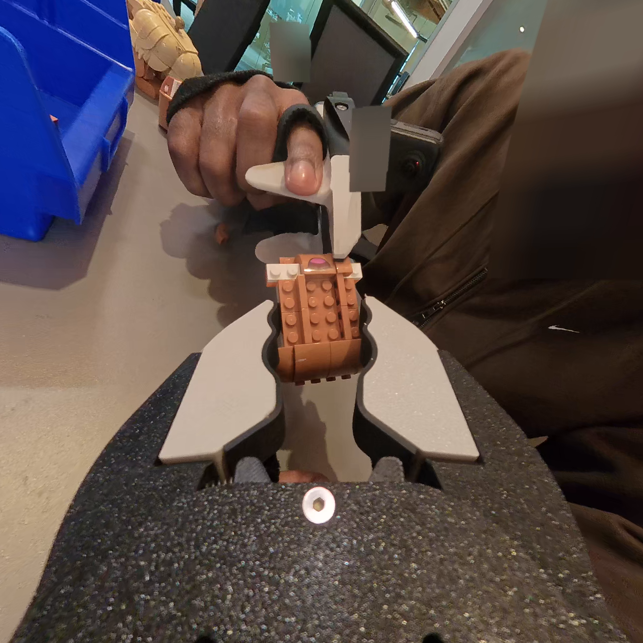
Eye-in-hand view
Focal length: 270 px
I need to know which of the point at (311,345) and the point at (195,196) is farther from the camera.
point at (195,196)
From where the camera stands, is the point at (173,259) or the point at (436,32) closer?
point at (173,259)
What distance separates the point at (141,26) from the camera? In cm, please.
29.3
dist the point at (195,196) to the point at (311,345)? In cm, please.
23.5
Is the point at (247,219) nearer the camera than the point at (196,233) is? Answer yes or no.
No.
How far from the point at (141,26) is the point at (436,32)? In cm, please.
269.2
